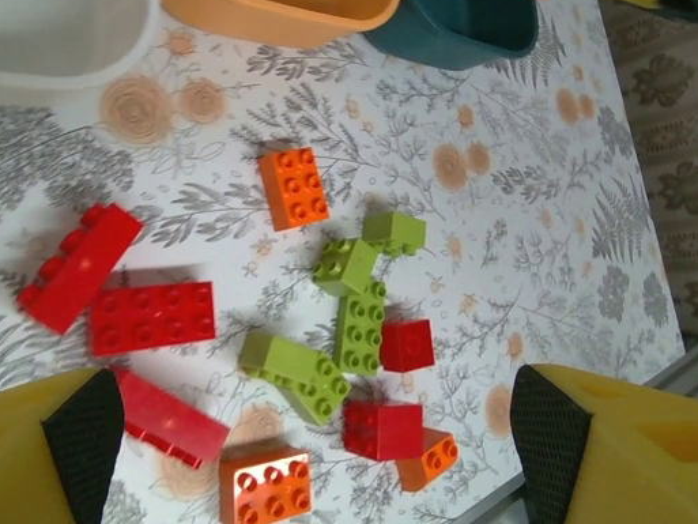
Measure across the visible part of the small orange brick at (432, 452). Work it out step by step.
Physical span ≈ 4.7 cm
Edges: (401, 483), (451, 434)
Apparent span = √((451 - 401)² + (483 - 434)²) = 70 px
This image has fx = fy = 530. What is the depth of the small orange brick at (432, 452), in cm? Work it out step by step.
Depth = focal length · physical span / apparent span = 530 · 4.7 / 70 = 35.6 cm
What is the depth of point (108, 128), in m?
0.290
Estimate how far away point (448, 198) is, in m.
0.435
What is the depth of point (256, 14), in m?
0.291
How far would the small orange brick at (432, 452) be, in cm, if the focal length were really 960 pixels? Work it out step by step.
Depth = focal length · physical span / apparent span = 960 · 4.7 / 70 = 64.5 cm
